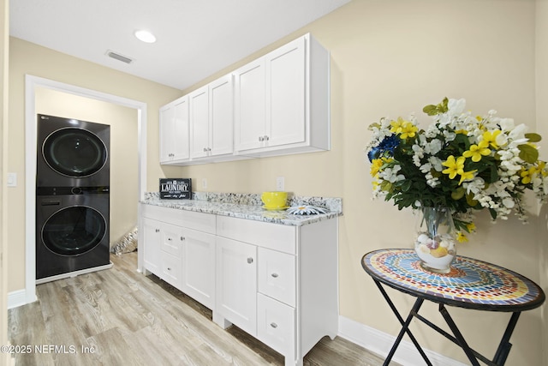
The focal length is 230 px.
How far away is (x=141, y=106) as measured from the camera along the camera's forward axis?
2.98 meters

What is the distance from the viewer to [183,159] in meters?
2.77

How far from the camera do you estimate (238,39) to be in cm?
220

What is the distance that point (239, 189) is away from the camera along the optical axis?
2533mm

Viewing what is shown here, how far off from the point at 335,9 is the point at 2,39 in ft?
6.35

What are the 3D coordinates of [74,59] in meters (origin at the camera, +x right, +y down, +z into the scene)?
(-2.14, -1.32, 2.50)

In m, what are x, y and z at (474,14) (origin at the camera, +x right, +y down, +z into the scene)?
(1.11, -0.93, 1.28)

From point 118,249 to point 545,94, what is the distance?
4738 mm

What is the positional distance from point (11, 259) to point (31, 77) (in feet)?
5.62

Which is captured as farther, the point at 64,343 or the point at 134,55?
the point at 134,55

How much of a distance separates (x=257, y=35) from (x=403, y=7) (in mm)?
1194

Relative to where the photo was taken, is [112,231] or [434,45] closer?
[434,45]

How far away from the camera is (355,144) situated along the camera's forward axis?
1696mm

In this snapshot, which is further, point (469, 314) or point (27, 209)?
point (27, 209)

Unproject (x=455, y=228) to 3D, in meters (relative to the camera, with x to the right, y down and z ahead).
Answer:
(0.87, 0.22, 1.11)

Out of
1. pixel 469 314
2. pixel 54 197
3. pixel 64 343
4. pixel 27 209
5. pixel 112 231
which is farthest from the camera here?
pixel 112 231

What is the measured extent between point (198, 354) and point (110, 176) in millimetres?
3223

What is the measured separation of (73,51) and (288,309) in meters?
3.17

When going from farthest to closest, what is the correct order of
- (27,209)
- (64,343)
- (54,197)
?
(54,197) → (27,209) → (64,343)

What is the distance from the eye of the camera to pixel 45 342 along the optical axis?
1644mm

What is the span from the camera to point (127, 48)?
7.68ft

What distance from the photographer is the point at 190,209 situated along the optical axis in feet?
6.73

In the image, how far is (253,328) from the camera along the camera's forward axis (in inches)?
62.2
